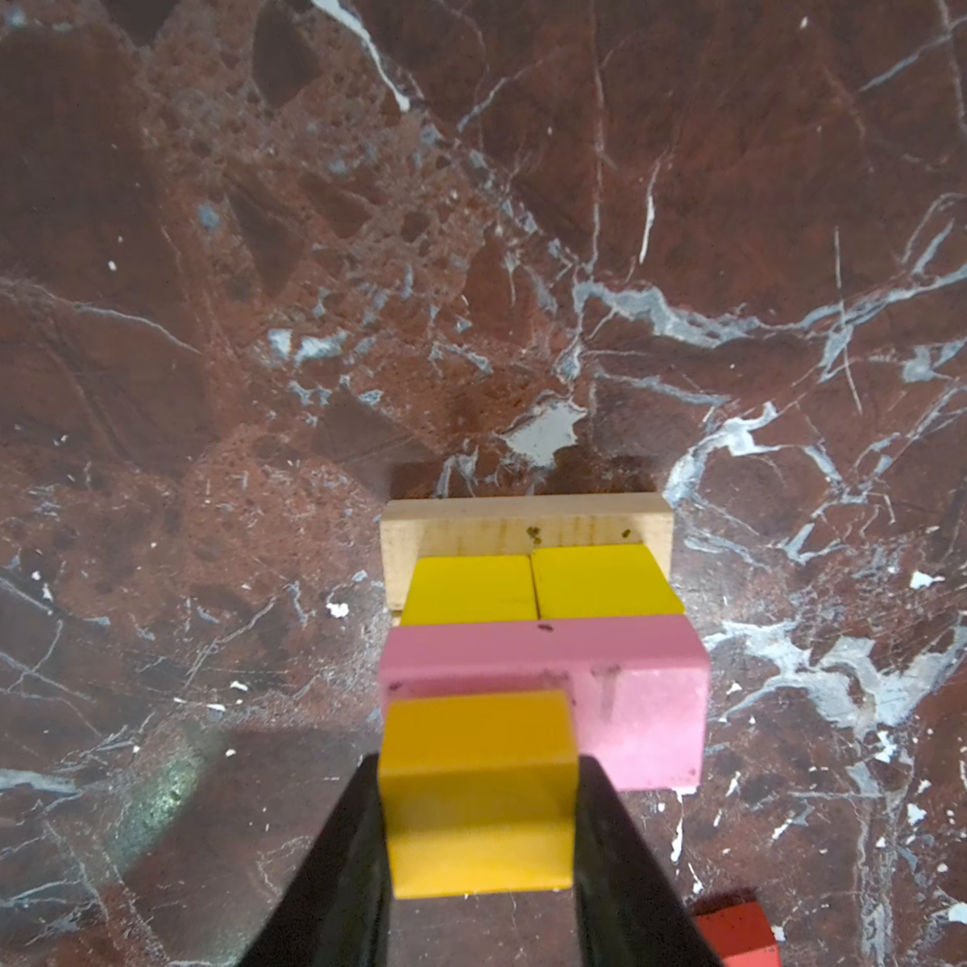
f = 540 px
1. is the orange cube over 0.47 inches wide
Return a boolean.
true
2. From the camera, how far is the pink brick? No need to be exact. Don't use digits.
four inches
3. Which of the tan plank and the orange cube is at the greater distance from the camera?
the tan plank
